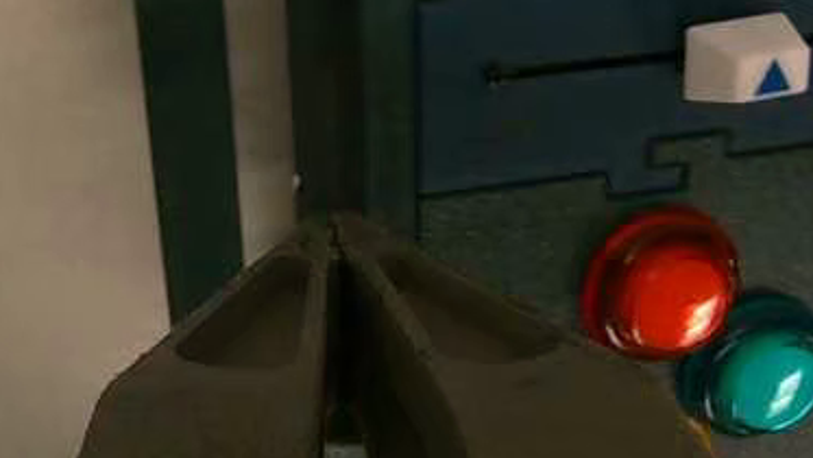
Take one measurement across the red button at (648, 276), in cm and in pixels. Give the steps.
Physical span: about 2.9 cm
Edges: (591, 251), (729, 311)
Span in pixels = sqrt((729 - 591)^2 + (311 - 251)^2) = 150 px
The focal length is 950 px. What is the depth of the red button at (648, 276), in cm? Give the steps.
Depth = focal length * physical span / span in pixels = 950 * 2.9 / 150 = 18.4 cm
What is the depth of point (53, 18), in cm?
19.5
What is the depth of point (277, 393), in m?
0.083
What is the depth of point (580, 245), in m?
0.184
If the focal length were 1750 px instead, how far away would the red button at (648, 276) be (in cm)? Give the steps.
Depth = focal length * physical span / span in pixels = 1750 * 2.9 / 150 = 33.8 cm
